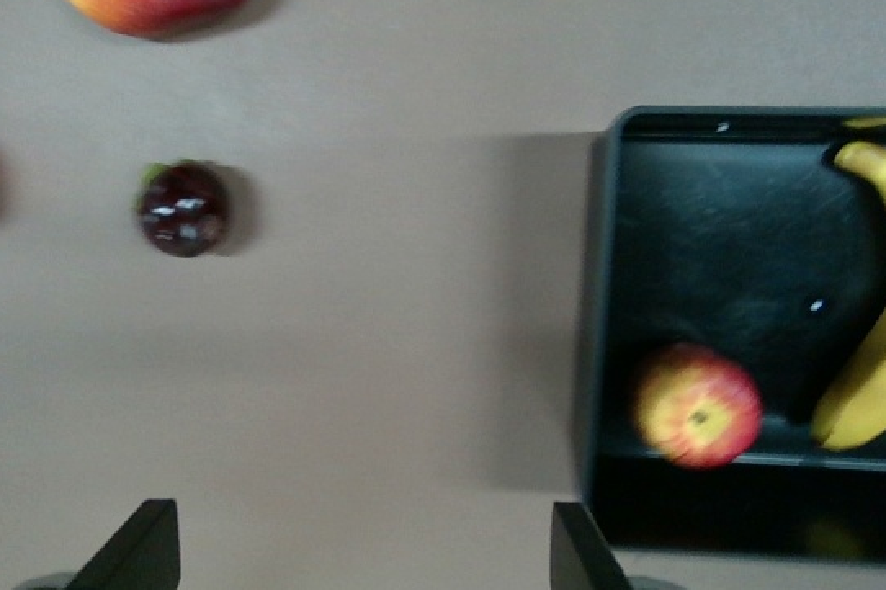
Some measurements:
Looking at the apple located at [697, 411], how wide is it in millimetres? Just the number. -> 74
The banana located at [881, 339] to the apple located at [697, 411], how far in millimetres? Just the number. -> 130
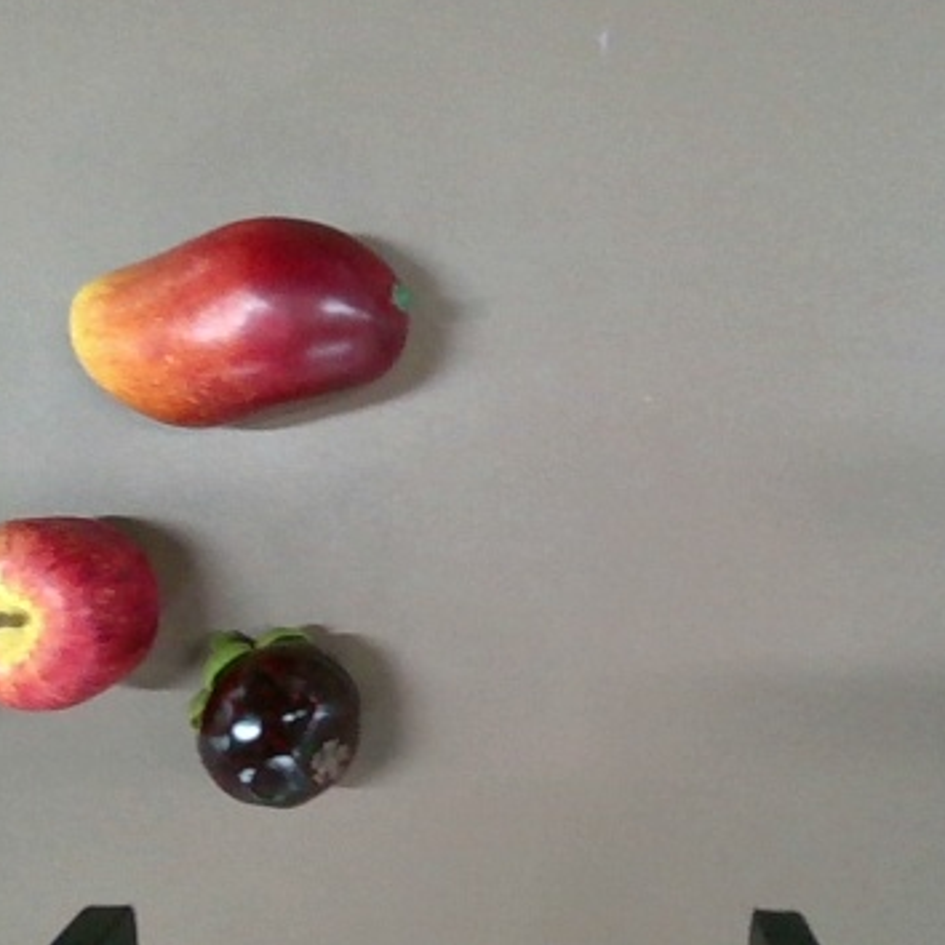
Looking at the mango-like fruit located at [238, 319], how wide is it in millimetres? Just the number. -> 61
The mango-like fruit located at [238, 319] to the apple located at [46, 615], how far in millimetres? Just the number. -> 122
